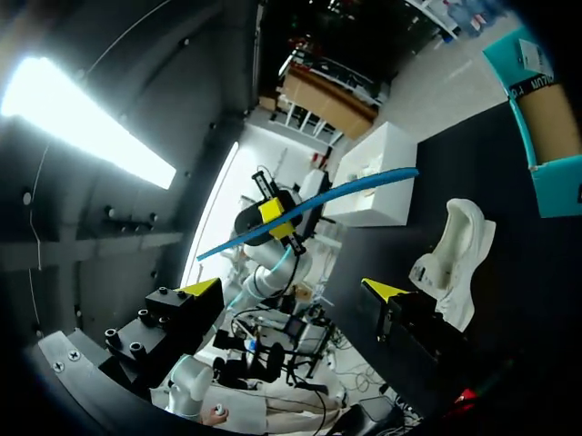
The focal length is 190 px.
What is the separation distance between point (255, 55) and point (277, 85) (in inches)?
43.46

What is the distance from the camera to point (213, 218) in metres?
4.614

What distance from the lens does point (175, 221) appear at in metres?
4.386

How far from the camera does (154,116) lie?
2183mm

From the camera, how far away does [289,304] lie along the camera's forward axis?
2.451m

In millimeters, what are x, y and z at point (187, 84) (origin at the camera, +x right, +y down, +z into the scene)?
(-1891, -2354, 2510)

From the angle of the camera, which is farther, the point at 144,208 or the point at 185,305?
the point at 144,208

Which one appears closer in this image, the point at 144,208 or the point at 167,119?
the point at 167,119

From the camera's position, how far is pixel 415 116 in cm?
175.0

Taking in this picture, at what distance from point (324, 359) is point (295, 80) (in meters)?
4.134

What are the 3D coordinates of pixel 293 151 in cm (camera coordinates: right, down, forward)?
(2.0, -167.2, 494.2)

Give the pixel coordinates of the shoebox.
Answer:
[556,193]

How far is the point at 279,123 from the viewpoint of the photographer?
4914 mm

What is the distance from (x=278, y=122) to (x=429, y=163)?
5.115 meters

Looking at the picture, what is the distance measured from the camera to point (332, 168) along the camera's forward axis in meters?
4.442

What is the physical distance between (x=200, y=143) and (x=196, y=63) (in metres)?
2.256

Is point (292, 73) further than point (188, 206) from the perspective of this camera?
No

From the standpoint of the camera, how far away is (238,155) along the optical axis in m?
4.760
